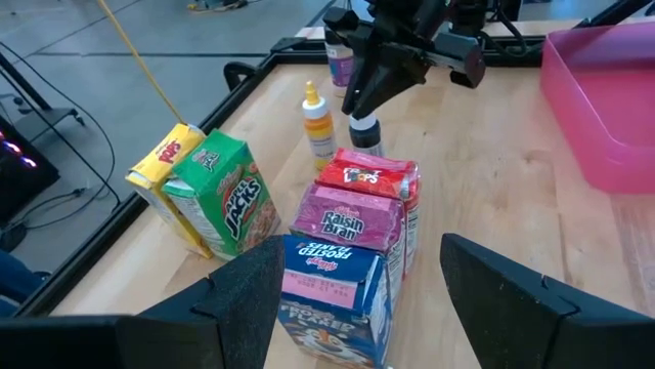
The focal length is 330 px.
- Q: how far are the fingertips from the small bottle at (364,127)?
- 25.4 centimeters.
